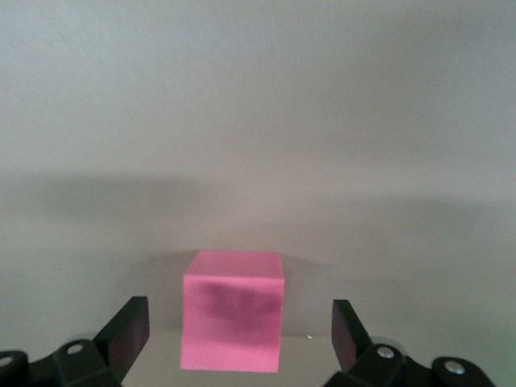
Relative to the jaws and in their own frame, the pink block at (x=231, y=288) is 0.006 m to the left, 0.009 m up and 0.016 m forward.
